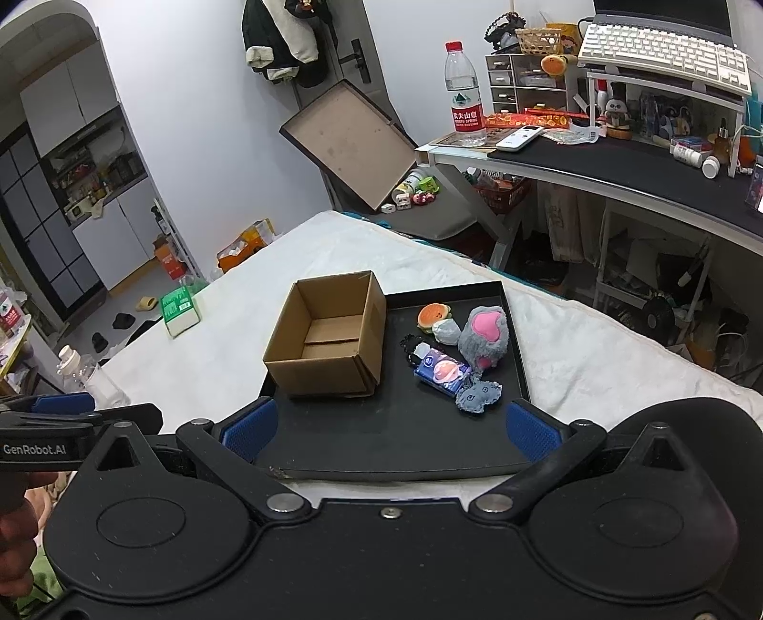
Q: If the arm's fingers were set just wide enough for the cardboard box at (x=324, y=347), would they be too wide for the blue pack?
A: yes
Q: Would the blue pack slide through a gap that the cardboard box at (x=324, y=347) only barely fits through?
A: yes
